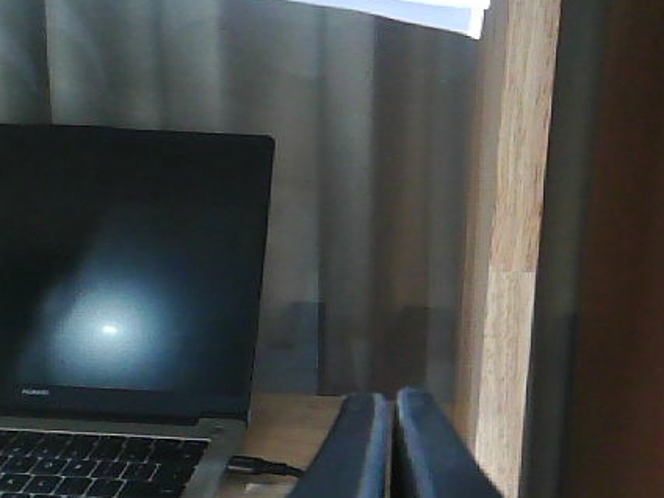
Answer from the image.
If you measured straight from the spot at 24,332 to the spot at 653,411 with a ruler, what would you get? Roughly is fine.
~0.45 meters
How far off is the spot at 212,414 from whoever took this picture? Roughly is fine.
~0.56 meters
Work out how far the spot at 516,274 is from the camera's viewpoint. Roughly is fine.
~0.30 meters
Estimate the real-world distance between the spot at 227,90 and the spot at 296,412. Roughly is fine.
~0.28 meters
